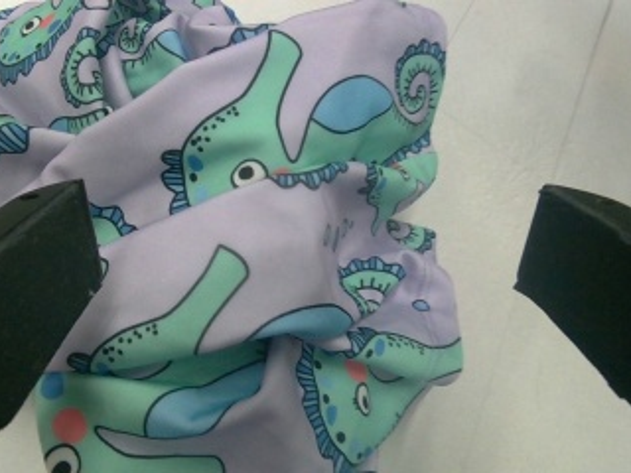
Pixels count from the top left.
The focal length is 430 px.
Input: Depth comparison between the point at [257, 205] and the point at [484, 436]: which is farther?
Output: the point at [484, 436]
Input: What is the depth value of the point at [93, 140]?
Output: approximately 11.0 centimeters
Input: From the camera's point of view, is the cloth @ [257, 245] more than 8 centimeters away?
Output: yep
